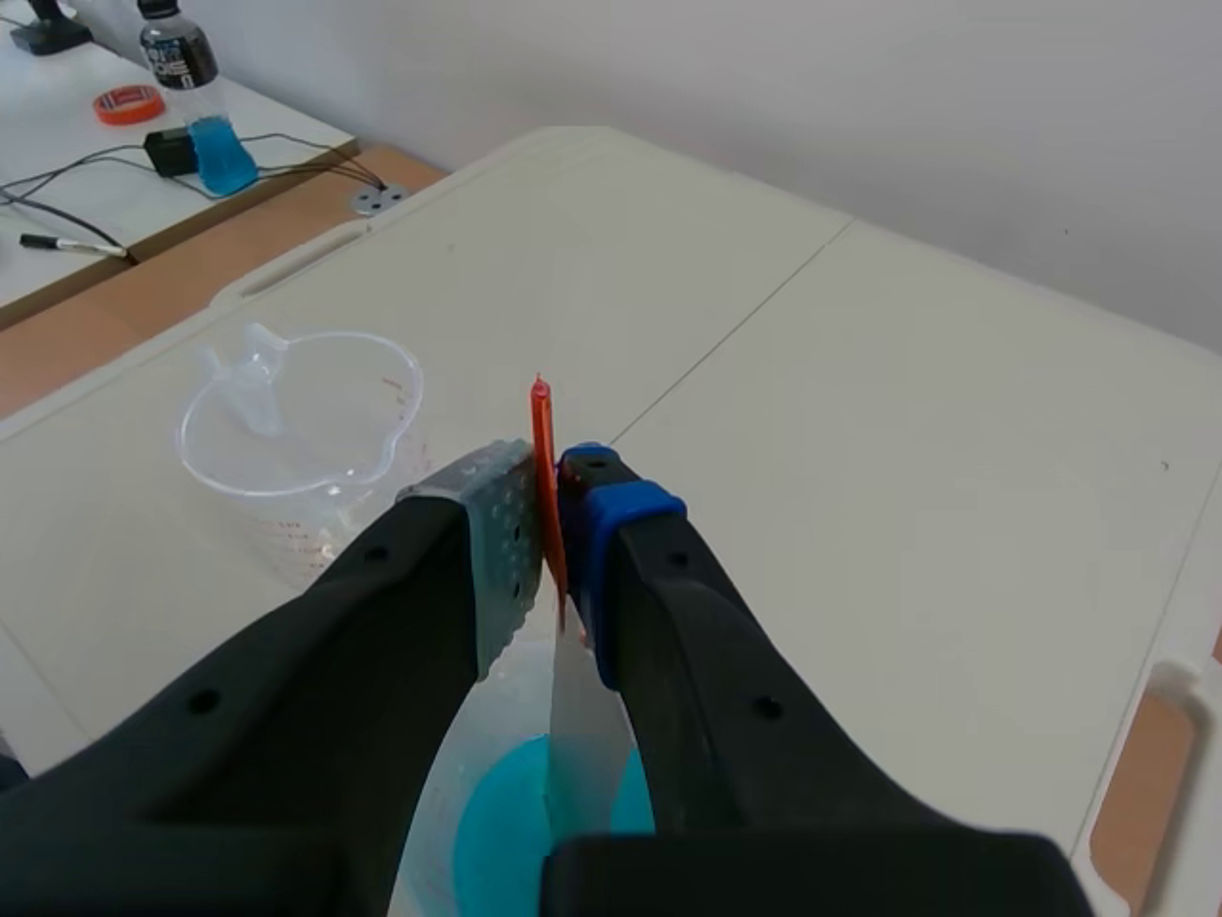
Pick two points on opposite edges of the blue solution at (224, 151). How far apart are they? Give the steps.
Real span ~ 5.9 cm
Edge pixels: (198, 165), (241, 143)
Span in the image = sqrt((241 - 198)**2 + (165 - 143)**2) = 48 px
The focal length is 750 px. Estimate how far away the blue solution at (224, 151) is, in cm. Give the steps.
Distance = focal length * real span / span in the image = 750 * 5.9 / 48 = 92.2 cm
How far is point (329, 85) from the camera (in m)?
1.044
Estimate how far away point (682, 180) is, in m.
0.568
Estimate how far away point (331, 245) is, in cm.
53.2
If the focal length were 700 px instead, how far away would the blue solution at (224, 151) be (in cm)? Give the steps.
Distance = focal length * real span / span in the image = 700 * 5.9 / 48 = 86.0 cm
